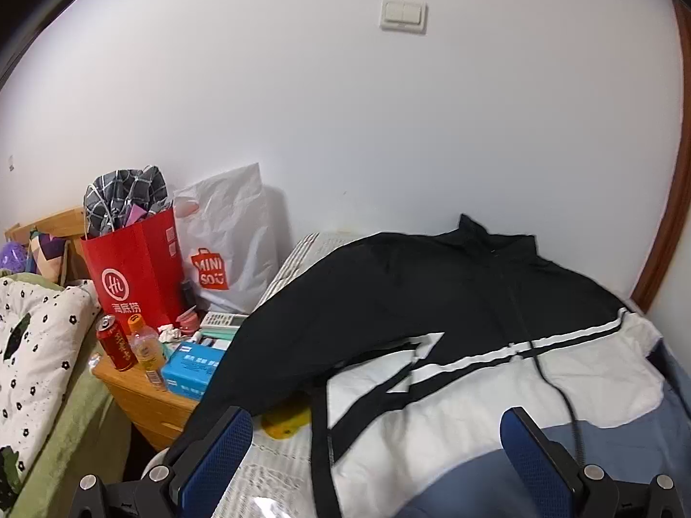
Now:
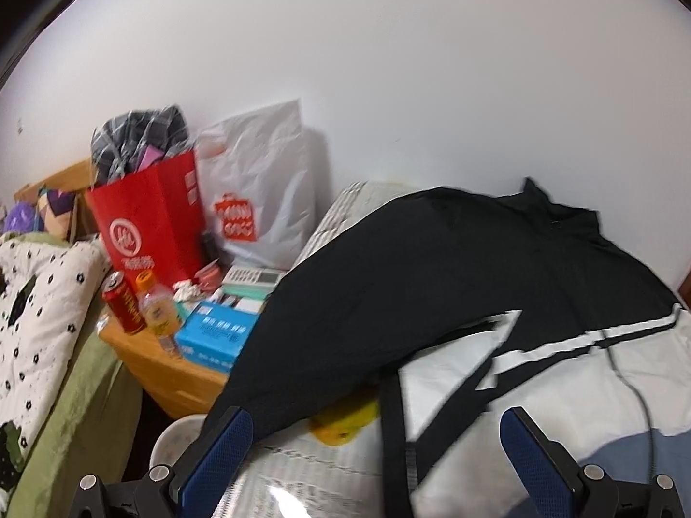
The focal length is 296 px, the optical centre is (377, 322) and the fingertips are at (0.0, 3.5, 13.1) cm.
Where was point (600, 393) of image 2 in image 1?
[516, 393]
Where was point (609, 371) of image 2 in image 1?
[530, 375]
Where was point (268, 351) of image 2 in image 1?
[236, 368]
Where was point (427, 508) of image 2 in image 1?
[343, 480]
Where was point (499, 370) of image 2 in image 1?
[415, 380]
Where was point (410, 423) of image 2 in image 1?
[329, 416]
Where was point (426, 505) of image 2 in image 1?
[342, 478]
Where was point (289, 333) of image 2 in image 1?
[249, 357]
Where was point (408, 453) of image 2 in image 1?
[328, 440]
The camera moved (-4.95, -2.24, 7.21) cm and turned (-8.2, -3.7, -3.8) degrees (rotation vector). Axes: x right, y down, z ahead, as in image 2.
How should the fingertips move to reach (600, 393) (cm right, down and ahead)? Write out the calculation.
In image 1: (516, 393)
Lens distortion: too large to triangulate
Estimated depth ≈ 22.0 cm
Right of the camera ≈ 21.6 cm
Down from the camera ≈ 6.8 cm
Offset = (right, down, depth) − fingertips = (21.6, 6.8, 22.0) − (0.0, 3.5, 13.1) = (21.6, 3.3, 8.9) cm
If I closed now, would that point be between the fingertips? no
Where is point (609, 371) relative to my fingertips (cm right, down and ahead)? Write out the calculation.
In image 1: (530, 375)
Lens distortion: too large to triangulate
Estimated depth ≈ 24.0 cm
Right of the camera ≈ 24.6 cm
Down from the camera ≈ 5.2 cm
Offset = (right, down, depth) − fingertips = (24.6, 5.2, 24.0) − (0.0, 3.5, 13.1) = (24.6, 1.7, 10.9) cm
If I closed now, would that point be between the fingertips? no
